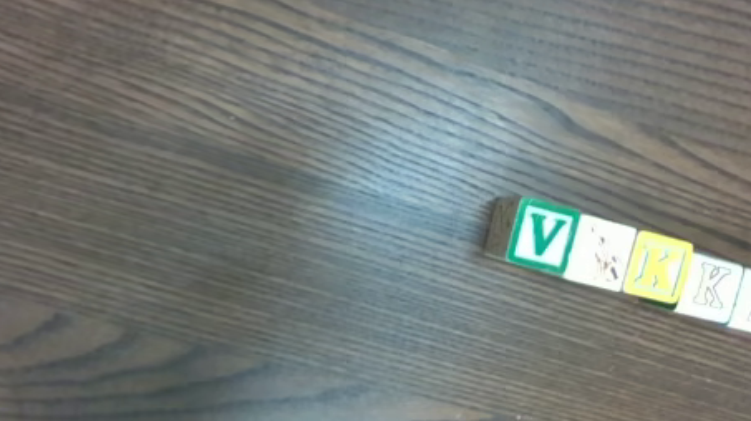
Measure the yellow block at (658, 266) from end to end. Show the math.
Physical size ≈ 2.9 cm
Opposite edges: (651, 299), (666, 238)
Size in the image = √((666 − 651)² + (299 − 238)²) = 63 px
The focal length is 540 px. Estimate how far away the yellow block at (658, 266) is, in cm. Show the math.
Distance from the camera = focal length × physical size ÷ size in the image = 540 × 2.9 ÷ 63 = 24.9 cm
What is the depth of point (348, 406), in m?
0.27
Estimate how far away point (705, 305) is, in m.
0.26
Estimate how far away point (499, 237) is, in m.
0.25
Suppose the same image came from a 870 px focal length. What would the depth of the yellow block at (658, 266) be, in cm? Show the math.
Distance from the camera = focal length × physical size ÷ size in the image = 870 × 2.9 ÷ 63 = 40.0 cm
